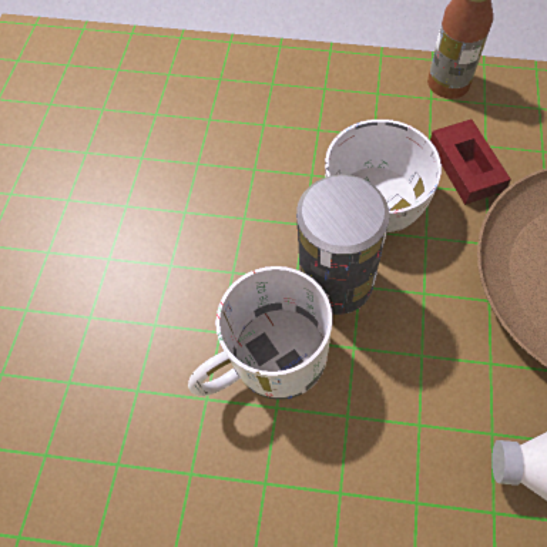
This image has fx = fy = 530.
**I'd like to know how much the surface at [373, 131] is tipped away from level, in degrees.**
88

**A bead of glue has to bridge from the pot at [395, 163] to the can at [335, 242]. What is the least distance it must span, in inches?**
0.5

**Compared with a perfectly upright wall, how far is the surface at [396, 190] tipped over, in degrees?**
90

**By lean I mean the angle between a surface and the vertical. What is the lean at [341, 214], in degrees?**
90

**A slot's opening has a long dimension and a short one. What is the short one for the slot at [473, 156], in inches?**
0.9

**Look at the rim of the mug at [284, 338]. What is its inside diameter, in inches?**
3.1

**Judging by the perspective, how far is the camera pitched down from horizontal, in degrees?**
64

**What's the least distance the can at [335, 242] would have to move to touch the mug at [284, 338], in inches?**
0.3

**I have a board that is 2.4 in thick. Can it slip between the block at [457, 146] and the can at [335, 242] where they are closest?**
yes

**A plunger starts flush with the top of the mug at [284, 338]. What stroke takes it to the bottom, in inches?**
3.1

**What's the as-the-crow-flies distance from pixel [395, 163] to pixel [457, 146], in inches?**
2.6

